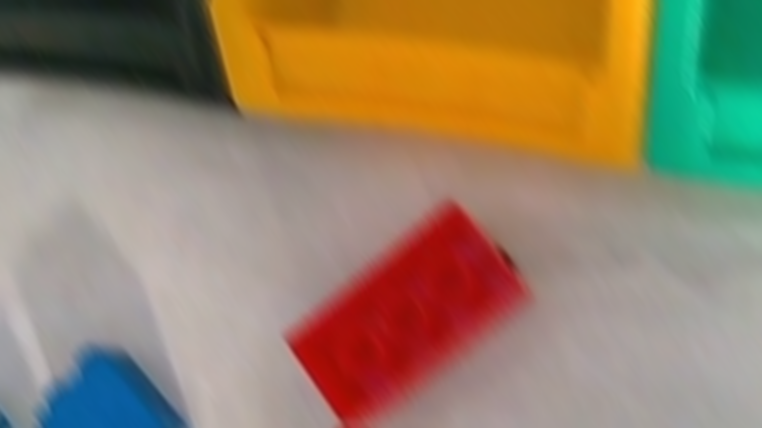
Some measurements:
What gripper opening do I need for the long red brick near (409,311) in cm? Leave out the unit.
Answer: 3.5
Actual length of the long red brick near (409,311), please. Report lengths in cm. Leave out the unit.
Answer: 6.4
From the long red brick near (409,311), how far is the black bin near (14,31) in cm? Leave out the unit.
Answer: 15.8
